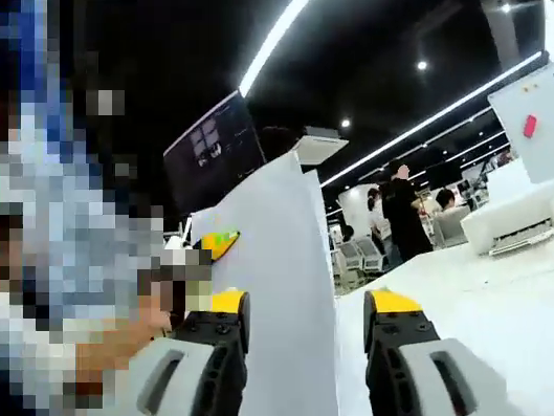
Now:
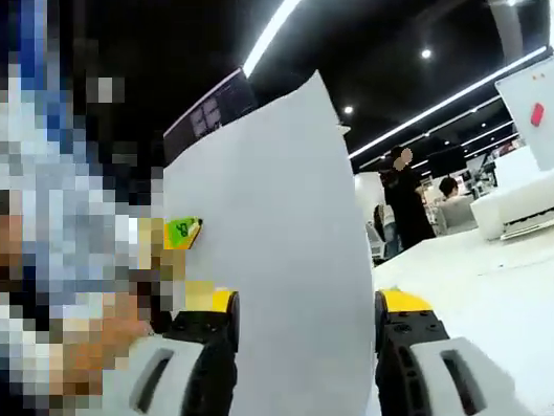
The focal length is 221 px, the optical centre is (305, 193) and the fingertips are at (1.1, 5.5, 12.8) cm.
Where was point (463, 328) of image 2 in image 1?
[454, 332]
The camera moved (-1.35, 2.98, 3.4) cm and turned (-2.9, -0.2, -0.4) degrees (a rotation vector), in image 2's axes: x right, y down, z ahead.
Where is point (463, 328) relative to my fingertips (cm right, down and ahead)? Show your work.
In image 1: (454, 332)
Lens distortion: too large to triangulate
Depth by eye ≈ 20.8 cm
Right of the camera ≈ 22.5 cm
Down from the camera ≈ 19.2 cm
Offset = (right, down, depth) − fingertips = (22.5, 19.2, 20.8) − (1.1, 5.5, 12.8) = (21.4, 13.7, 8.0) cm
Would the fingertips close on that exact spot? no
